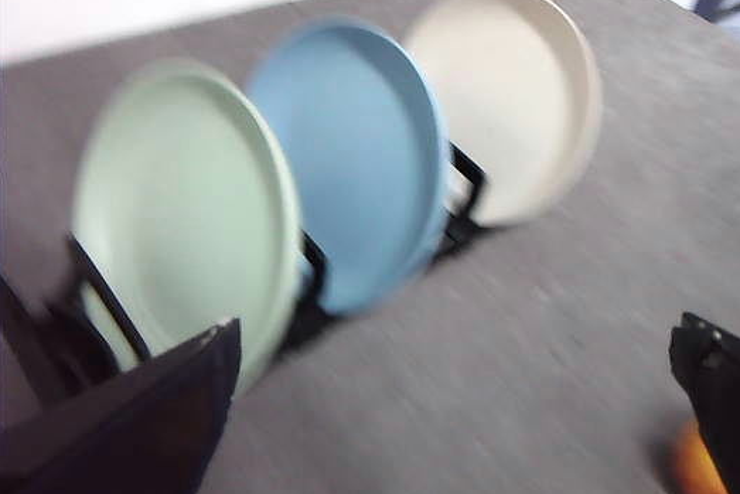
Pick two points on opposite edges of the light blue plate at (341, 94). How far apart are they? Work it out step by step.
Physical span ≈ 19.5 cm
Edges: (317, 23), (404, 280)
Span in pixels = sqrt((404 - 317)^2 + (280 - 23)^2) = 271 px
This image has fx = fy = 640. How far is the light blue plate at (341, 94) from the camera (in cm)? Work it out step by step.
Depth = focal length * physical span / span in pixels = 640 * 19.5 / 271 = 46.1 cm
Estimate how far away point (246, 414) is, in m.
0.426
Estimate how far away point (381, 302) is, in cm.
50.6
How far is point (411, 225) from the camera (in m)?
0.431
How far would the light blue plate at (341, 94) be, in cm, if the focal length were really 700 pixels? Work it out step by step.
Depth = focal length * physical span / span in pixels = 700 * 19.5 / 271 = 50.4 cm
